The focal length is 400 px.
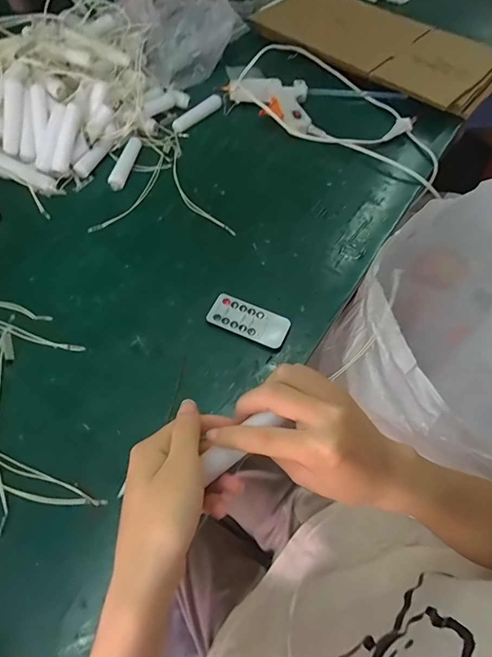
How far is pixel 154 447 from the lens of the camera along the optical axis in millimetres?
273

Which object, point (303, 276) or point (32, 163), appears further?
point (32, 163)

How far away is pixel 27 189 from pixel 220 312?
1.000 feet

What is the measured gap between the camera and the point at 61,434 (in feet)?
1.218

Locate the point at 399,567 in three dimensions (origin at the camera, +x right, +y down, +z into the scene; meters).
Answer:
(0.169, 0.261, 0.447)

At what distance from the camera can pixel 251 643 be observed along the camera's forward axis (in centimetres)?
50.1

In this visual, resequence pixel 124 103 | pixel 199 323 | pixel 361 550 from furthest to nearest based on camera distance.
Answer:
pixel 124 103 > pixel 361 550 > pixel 199 323

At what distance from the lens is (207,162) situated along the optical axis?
559 millimetres

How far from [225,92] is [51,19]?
25.2cm

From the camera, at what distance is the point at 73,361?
40.6 cm

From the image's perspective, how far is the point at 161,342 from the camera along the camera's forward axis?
1.369 feet

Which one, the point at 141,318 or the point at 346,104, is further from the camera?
the point at 346,104

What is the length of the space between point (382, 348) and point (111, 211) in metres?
0.367

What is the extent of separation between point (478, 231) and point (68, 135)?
593 millimetres

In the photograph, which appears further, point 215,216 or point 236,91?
point 236,91

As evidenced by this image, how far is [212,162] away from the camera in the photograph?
0.558 m

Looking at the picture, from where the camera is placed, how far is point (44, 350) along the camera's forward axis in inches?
16.22

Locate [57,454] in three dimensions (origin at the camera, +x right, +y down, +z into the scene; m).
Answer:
(-0.166, 0.111, 0.361)

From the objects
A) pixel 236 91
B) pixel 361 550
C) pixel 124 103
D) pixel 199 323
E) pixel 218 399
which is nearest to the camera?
pixel 218 399

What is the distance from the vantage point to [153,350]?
0.412m

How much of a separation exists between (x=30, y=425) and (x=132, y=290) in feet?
0.546

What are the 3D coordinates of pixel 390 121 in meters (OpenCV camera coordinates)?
(0.222, -0.318, 0.612)

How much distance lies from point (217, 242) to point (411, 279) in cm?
40.5
